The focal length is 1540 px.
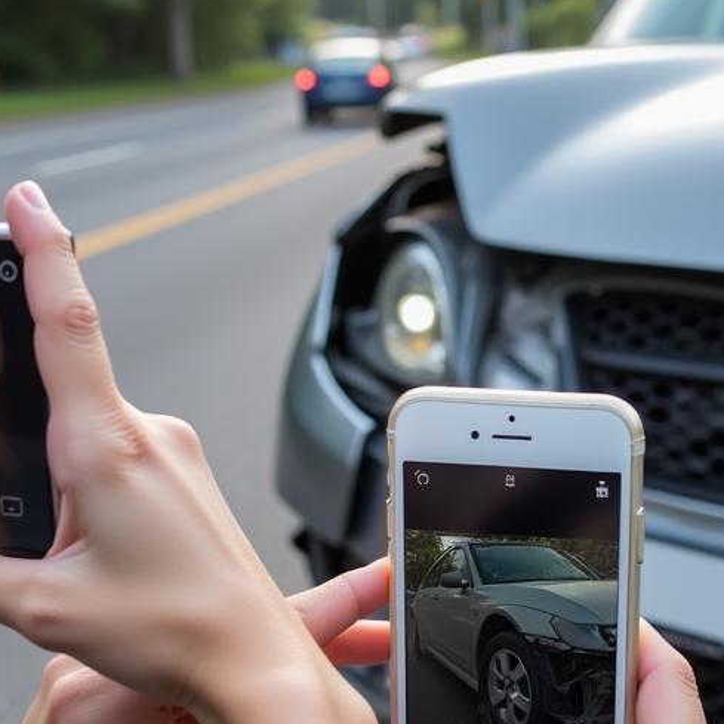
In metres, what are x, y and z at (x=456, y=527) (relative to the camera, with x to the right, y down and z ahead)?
(0.07, 0.12, 1.15)

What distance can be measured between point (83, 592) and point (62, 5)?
43194 millimetres

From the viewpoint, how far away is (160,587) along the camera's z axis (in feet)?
2.70

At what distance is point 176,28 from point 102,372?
45.9 m

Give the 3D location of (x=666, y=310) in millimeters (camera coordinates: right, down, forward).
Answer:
(447, -77, 2255)

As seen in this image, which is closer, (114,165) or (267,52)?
(114,165)

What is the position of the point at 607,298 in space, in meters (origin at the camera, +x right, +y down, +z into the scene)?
(0.37, -0.10, 2.31)

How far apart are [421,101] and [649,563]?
998mm

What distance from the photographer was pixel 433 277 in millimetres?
2551

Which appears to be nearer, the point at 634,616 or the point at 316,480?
the point at 634,616

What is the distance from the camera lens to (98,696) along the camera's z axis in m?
0.99

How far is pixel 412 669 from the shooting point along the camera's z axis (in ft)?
3.78

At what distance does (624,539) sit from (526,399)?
5.0 inches

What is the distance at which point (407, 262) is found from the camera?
265cm

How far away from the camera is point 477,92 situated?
2664 mm

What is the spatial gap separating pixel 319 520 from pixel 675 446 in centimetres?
60

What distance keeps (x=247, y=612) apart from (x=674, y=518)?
136cm

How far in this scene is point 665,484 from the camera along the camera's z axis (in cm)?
214

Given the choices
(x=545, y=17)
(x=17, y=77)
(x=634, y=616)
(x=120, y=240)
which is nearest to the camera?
(x=634, y=616)

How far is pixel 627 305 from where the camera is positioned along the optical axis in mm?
2295

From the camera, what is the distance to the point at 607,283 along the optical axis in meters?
2.25

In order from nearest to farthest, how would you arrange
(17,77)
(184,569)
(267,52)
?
(184,569) < (17,77) < (267,52)

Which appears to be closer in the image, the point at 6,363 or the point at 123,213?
the point at 6,363
